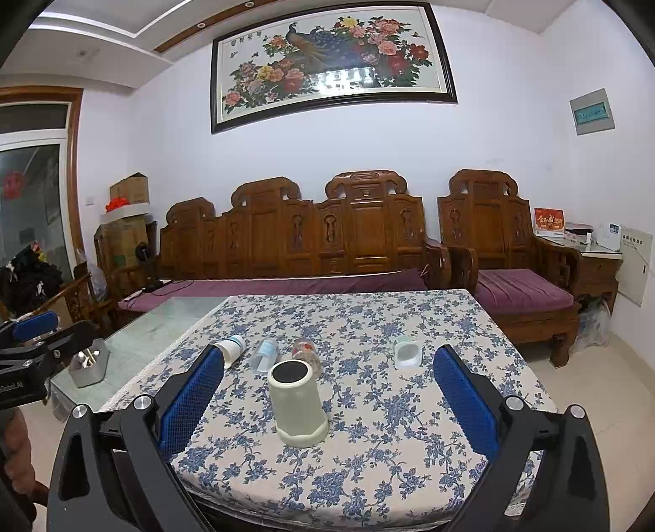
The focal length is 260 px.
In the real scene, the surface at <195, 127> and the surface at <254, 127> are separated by 1.9 ft, point to point.
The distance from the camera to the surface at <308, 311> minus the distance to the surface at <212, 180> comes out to -3.1 ft.
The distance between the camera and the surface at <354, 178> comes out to 5.3 ft.
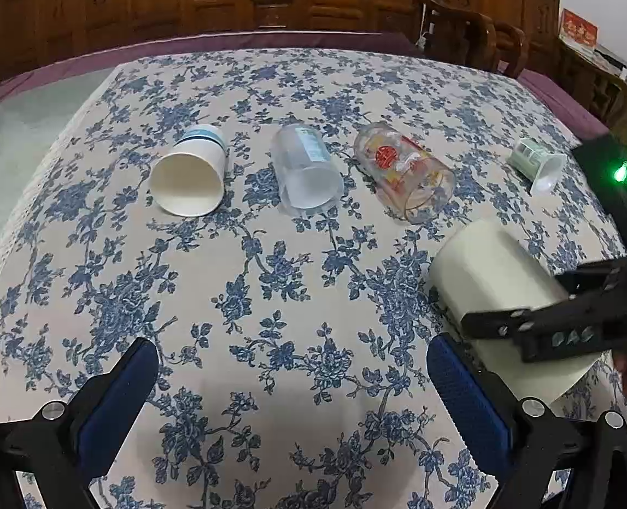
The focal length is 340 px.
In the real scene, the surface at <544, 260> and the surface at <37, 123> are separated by 2.6 ft, point to point.
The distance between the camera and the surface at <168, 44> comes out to 3.1 ft.
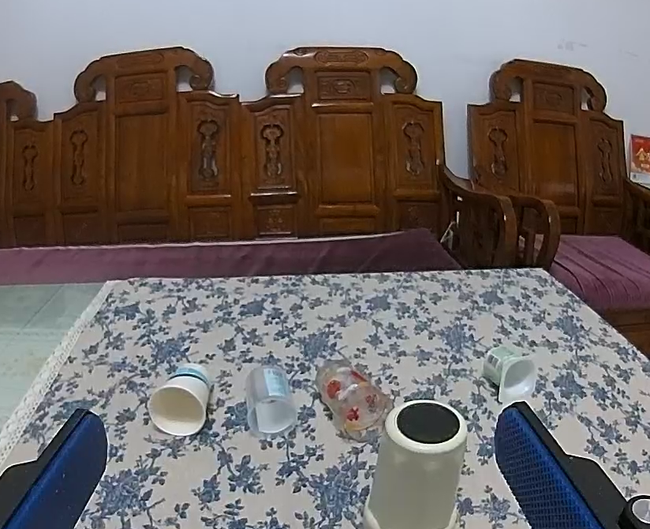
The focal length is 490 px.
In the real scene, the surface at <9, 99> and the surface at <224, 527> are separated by 5.9 ft, point to point.
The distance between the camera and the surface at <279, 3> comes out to 5.0 ft.
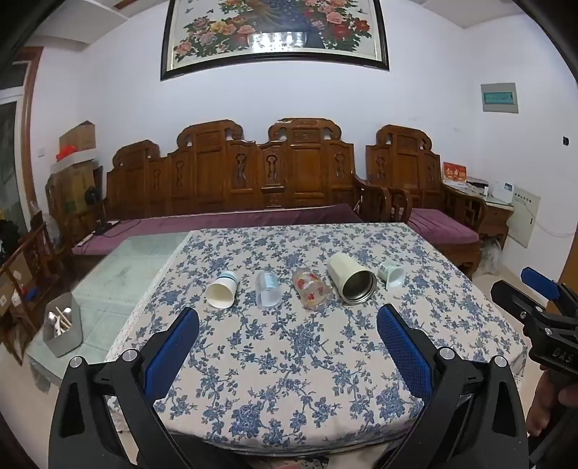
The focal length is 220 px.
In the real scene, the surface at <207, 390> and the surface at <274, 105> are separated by 5.5 ft, point to point.
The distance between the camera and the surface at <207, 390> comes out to 1.0 ft.
